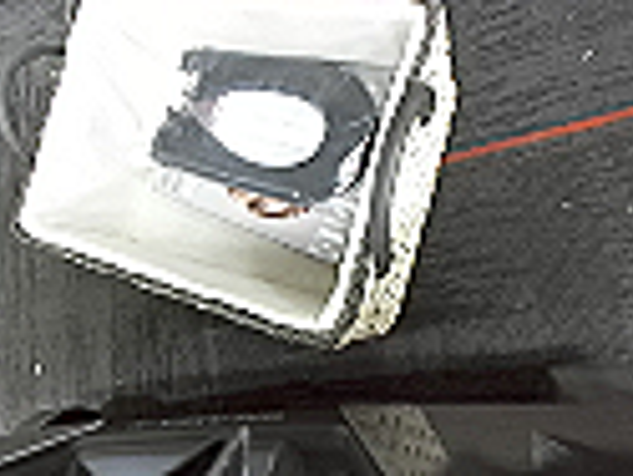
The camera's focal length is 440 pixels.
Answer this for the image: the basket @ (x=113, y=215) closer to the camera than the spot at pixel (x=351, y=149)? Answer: nope
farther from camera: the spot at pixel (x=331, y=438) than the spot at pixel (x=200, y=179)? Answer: nope
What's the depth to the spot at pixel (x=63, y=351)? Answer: 0.637 m
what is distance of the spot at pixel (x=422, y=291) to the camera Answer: 0.464 m
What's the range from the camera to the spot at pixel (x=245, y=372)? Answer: 0.525 m
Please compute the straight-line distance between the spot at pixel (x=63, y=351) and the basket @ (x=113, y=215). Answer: 0.238 m
